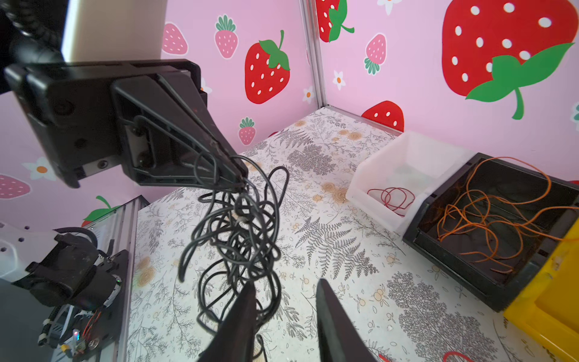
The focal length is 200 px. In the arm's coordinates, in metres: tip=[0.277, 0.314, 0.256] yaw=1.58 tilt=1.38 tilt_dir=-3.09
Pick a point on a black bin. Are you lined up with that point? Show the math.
Black bin: at (454, 266)
Spot straight below the gripper: below the image
Offset right in the image: about 0.185 m
Offset up in the image: about 0.097 m
Image right, in the arm's axes = (cos(yaw), sin(yaw)) = (cos(1.58), sin(1.58)) = (-0.009, 1.000)
Image up, in the arm's axes = (-sin(yaw), cos(yaw)) = (-1.000, -0.009)
Move = offset right * image right + offset up * image up = 0.185 * (-0.009, 1.000) + 0.097 * (-1.000, -0.009) = (-0.099, 0.184) m
Target = tip + move = (0.277, 0.314) + (-0.099, 0.184) = (0.178, 0.498) m
Distance to move = sqrt((-0.099)^2 + 0.184^2) = 0.209 m
Lined up (within 0.02 m)? 0.209 >= 0.02, so no
